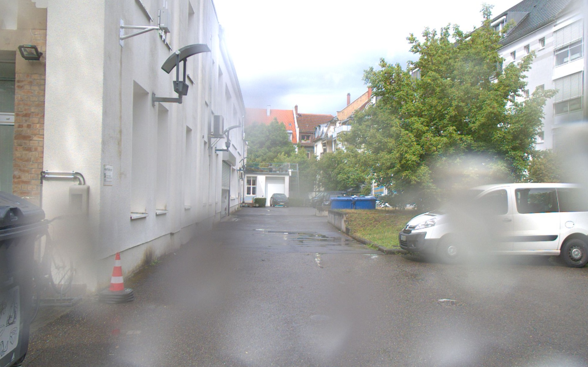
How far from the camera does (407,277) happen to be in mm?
9127

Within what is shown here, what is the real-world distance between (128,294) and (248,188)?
187 ft

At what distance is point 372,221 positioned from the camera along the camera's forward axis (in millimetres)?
20676

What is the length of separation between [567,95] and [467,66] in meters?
16.4

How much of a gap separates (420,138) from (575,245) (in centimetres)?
879

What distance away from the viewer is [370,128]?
79.7 feet

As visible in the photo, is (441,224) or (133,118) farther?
(441,224)

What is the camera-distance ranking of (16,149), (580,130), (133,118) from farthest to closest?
1. (580,130)
2. (133,118)
3. (16,149)

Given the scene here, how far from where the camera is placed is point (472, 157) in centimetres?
2024

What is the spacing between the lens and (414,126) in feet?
67.6

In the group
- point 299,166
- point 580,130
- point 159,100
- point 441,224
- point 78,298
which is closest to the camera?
point 78,298

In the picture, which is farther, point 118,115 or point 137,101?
point 137,101

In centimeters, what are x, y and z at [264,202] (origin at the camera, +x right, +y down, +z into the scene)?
(-313, 195, 5339)

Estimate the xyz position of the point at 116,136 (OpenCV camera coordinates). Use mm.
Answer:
(-2675, -675, 7634)

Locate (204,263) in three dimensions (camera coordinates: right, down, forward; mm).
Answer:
(-1834, 1565, 10356)

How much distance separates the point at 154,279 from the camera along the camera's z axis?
825cm

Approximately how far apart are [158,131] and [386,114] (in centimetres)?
1619

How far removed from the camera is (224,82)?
27245mm

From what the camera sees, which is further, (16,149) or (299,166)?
(299,166)

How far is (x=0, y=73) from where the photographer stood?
7863 millimetres

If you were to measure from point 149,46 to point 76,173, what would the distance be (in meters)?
3.55

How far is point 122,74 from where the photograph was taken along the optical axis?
7.93 metres

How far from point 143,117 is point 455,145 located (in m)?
13.7
